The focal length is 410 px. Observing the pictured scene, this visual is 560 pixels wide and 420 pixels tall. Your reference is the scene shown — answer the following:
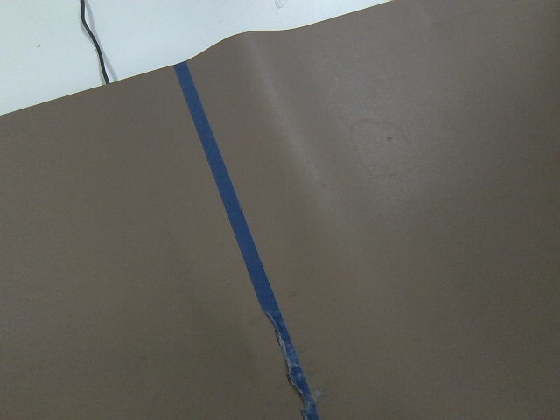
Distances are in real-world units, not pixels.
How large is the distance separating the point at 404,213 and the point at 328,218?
51 mm

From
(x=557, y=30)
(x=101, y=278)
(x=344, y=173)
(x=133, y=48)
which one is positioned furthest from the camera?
(x=133, y=48)

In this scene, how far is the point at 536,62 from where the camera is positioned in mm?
317

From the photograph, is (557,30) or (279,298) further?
(557,30)

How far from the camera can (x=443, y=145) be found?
0.29 metres

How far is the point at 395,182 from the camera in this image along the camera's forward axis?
0.916 ft

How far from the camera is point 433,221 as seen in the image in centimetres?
26.9

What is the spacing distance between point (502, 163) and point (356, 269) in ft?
0.43

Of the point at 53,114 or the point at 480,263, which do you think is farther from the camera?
the point at 53,114

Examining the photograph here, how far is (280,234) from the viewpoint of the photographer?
0.870 ft

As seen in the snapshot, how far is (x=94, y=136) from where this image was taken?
0.953 ft

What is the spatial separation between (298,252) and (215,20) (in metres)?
0.33

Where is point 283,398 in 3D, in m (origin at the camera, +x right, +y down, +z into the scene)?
(0.001, 0.106, 0.232)

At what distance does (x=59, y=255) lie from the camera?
26.1 centimetres

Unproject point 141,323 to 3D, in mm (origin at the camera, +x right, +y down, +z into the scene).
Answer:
(-84, 67, 246)

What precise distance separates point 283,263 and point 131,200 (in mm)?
110

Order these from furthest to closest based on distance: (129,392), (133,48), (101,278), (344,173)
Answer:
(133,48) > (344,173) > (101,278) > (129,392)

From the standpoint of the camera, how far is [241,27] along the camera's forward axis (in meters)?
0.46

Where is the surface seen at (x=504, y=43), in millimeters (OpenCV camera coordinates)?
(178, -135, 323)

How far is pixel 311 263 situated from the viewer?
25.9 centimetres

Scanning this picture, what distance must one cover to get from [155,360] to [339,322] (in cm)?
11.1

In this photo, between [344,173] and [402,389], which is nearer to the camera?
[402,389]

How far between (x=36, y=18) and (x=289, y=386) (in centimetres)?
48.4
